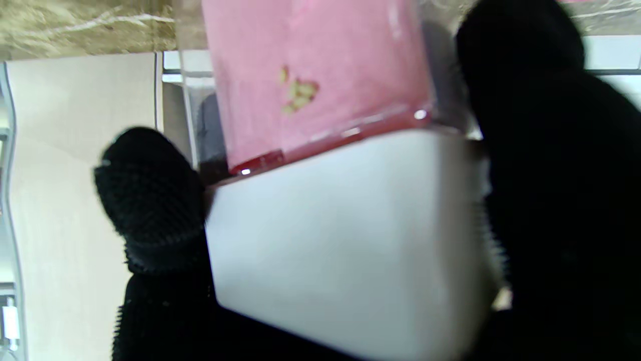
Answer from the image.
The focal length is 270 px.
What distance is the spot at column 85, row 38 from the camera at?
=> roughly 29.8 cm
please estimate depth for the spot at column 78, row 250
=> roughly 42.0 cm
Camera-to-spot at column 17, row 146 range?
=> roughly 41.1 cm
